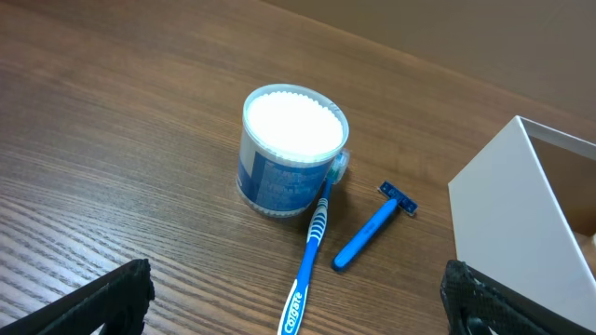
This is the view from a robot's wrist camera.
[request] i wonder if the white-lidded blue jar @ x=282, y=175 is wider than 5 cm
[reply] yes
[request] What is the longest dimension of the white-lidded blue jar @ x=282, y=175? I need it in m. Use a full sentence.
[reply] Based on the photo, the length of the white-lidded blue jar @ x=282, y=175 is estimated at 0.110 m.
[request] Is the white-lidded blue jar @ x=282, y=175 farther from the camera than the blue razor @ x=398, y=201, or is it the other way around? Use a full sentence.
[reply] For the white-lidded blue jar @ x=282, y=175 versus the blue razor @ x=398, y=201, the deeper object is the blue razor.
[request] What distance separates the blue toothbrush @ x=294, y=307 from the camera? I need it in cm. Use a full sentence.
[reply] Seen from the camera, the blue toothbrush @ x=294, y=307 lies at a depth of 21.3 cm.
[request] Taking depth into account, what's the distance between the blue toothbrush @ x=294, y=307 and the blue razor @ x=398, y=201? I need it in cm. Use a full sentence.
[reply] The distance of the blue toothbrush @ x=294, y=307 from the blue razor @ x=398, y=201 is about 14.7 cm.
